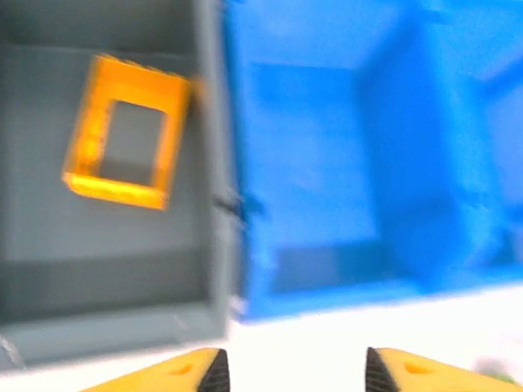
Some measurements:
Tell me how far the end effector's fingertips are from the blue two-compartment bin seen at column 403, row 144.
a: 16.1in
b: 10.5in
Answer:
b: 10.5in
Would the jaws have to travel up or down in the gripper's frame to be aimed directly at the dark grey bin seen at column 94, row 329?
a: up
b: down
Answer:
b: down
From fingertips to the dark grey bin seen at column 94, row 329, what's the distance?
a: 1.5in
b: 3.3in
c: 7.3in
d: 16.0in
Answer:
c: 7.3in
